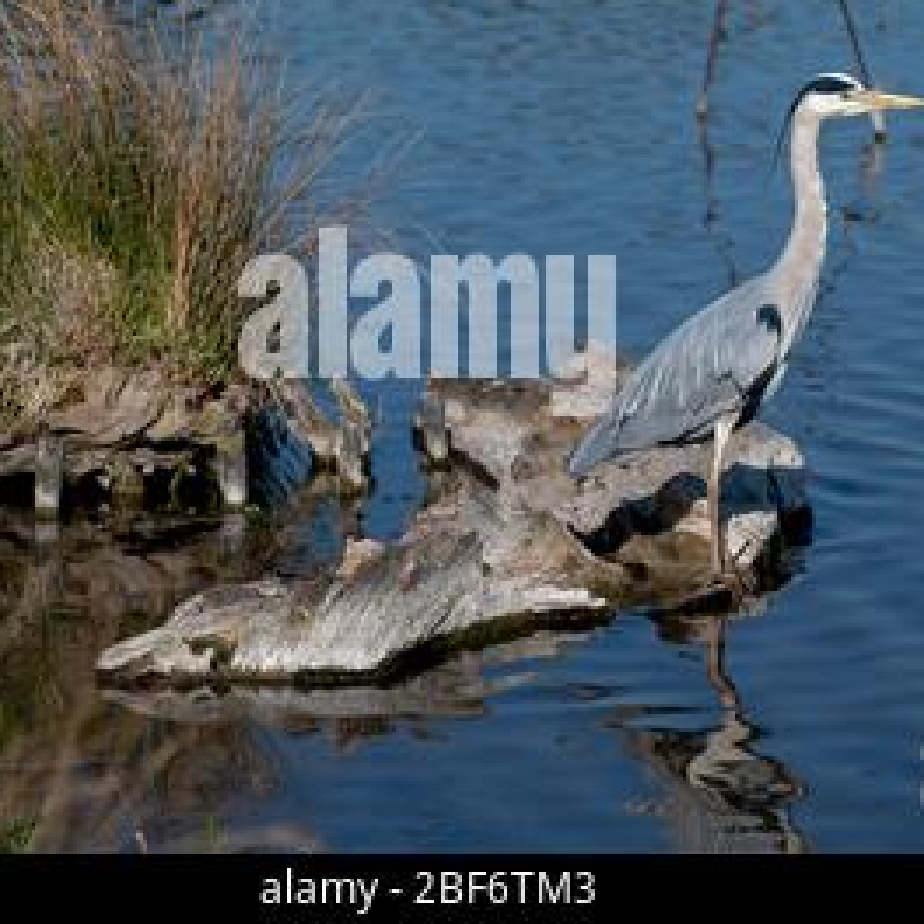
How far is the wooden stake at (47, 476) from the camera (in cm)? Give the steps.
Edges: (50, 435), (47, 518)
Actual size ≈ 33.8 cm
Size in pixels = √((50 − 47)² + (518 − 435)²) = 83 px
Focal length ≈ 2820 px
Distance = focal length × actual size ÷ size in pixels = 2820 × 33.8 ÷ 83 = 1148.4 cm
